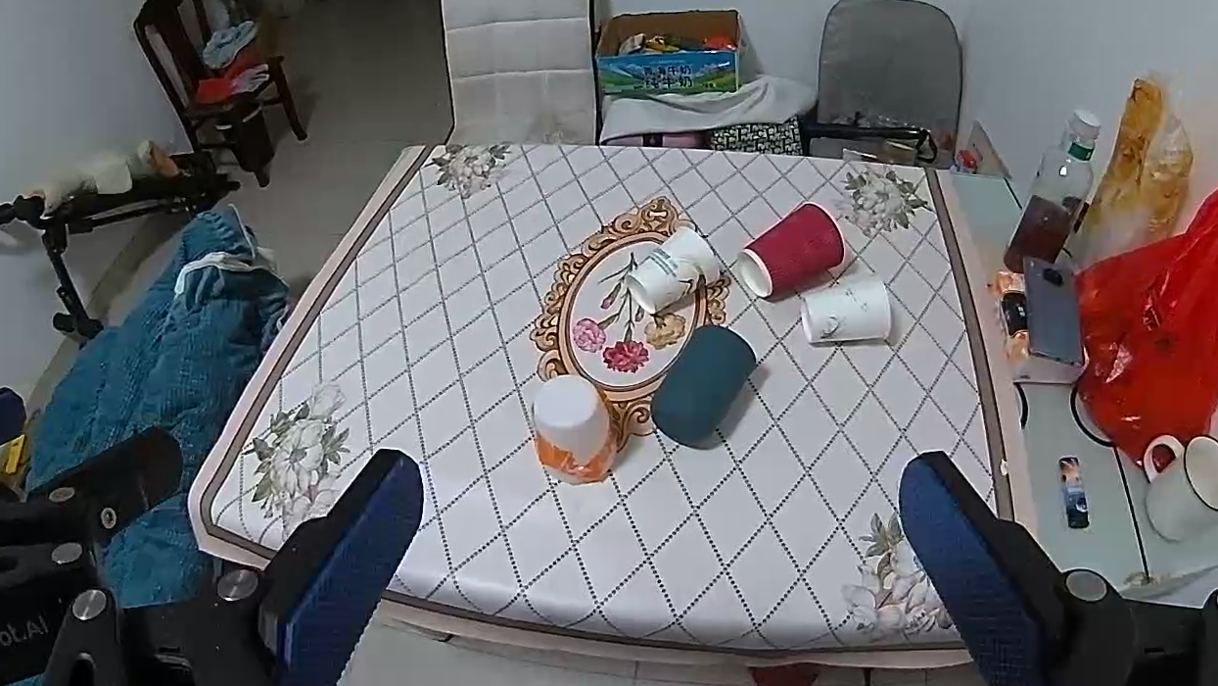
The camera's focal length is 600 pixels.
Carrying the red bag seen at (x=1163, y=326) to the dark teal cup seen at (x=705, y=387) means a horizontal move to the left in the frame.
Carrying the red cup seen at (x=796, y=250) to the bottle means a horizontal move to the right in the frame.
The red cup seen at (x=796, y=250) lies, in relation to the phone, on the left side of it in the image.
